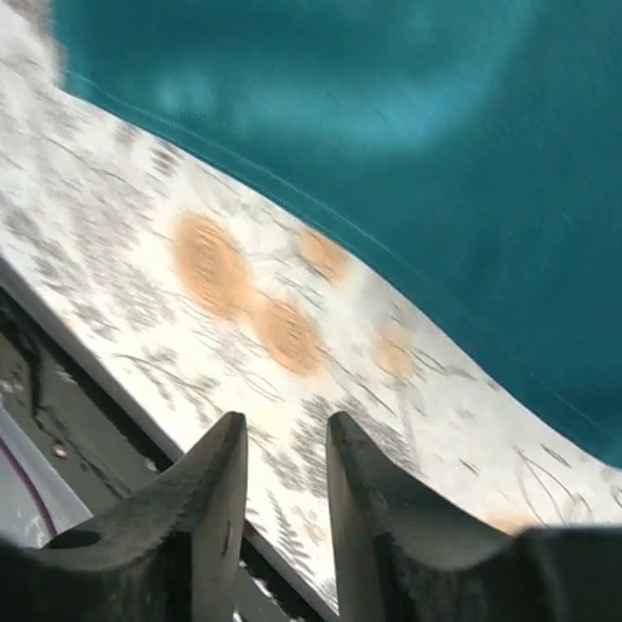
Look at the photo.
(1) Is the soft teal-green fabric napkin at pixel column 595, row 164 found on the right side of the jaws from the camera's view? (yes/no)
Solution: Yes.
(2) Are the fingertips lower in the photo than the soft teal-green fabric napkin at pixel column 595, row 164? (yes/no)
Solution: Yes.
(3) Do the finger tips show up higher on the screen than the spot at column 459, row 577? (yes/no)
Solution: Yes.
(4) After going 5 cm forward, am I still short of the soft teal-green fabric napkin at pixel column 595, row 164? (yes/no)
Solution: No.
